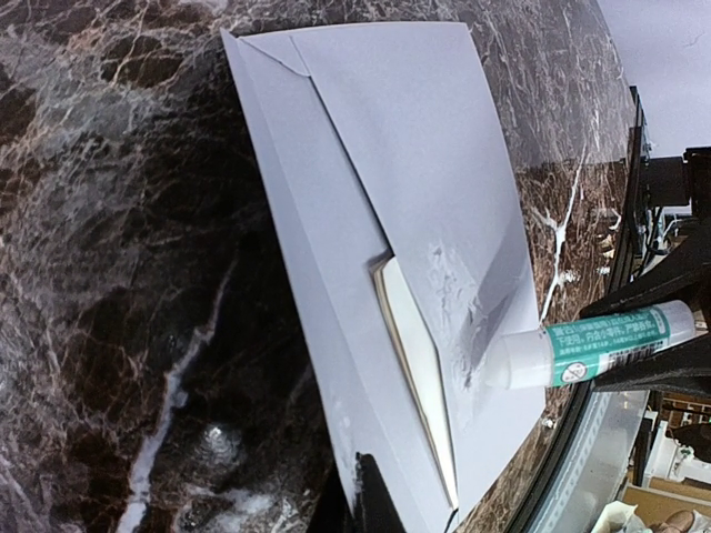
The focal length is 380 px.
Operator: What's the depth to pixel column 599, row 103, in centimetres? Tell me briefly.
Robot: Estimated at 28.1 centimetres.
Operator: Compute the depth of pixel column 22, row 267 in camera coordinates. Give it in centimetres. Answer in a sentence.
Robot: It's 6.0 centimetres away.
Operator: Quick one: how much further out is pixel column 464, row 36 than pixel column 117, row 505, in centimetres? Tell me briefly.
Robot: Estimated 7.5 centimetres.
